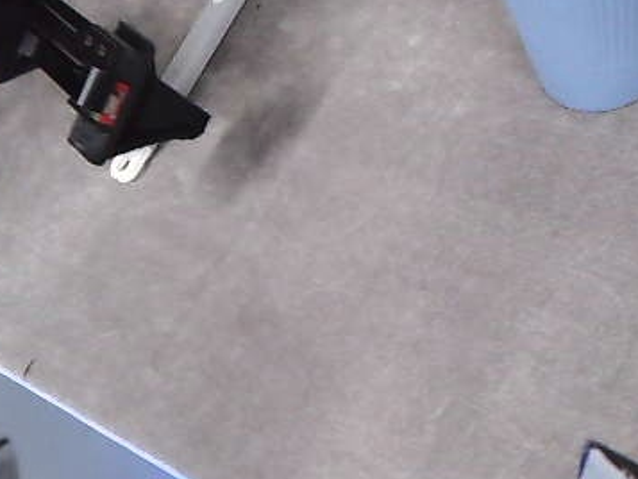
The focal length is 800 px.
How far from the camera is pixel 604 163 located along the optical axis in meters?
0.361

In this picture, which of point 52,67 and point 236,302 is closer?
point 52,67

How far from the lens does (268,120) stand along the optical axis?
444 mm

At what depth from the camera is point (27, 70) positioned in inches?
14.49

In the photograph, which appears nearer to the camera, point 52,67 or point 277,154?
point 52,67

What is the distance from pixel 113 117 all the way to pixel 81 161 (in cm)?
12.2

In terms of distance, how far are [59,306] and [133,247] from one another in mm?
52

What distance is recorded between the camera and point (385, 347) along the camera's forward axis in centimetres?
35.9

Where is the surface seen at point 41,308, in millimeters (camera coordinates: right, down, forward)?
(-154, 38, 443)

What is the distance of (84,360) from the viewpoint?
41.6cm

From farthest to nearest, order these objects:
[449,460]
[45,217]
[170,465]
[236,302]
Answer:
1. [45,217]
2. [236,302]
3. [170,465]
4. [449,460]

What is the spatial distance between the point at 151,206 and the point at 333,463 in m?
0.185

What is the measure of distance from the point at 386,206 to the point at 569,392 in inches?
4.90

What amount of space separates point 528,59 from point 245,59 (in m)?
0.160

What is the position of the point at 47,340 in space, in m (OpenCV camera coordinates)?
(-0.147, 0.055, 0.431)

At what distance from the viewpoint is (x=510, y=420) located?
1.064 ft

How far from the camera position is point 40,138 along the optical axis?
0.506 meters

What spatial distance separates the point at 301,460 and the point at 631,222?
0.174 m

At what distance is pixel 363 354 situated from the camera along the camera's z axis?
14.20 inches

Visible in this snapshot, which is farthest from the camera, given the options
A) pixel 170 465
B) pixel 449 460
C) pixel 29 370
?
pixel 29 370

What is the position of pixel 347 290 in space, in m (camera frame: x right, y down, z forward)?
(0.014, 0.024, 0.379)

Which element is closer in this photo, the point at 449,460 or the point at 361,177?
the point at 449,460

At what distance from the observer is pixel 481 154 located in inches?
15.18
